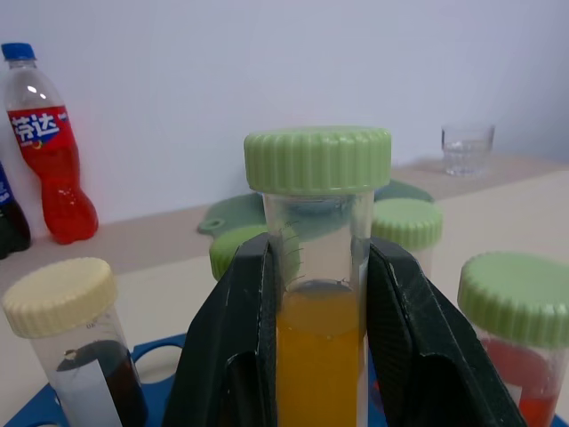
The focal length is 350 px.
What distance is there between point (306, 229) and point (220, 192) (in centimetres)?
51.3

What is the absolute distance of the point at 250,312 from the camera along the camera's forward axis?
0.064 m

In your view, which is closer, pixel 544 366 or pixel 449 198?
pixel 544 366

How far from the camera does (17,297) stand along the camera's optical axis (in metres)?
0.116

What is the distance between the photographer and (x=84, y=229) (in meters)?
0.481

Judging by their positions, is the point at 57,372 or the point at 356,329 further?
the point at 57,372

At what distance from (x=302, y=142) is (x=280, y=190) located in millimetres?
11

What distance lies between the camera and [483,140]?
0.589 m

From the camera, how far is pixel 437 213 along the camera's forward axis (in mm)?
152

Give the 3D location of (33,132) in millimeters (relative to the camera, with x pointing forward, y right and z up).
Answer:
(419, -302, 99)

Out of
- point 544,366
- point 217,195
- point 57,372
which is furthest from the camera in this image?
point 217,195

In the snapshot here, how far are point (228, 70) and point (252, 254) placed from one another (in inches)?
19.78

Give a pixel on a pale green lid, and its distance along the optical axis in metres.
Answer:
(317, 162), 0.068 metres

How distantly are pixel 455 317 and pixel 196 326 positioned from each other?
47mm

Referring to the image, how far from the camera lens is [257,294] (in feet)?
0.225

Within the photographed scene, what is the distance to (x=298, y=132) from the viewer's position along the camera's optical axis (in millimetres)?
71

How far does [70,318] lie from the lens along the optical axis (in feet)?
0.390

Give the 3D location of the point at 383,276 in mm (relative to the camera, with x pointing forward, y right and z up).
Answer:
(76, 21, -13)
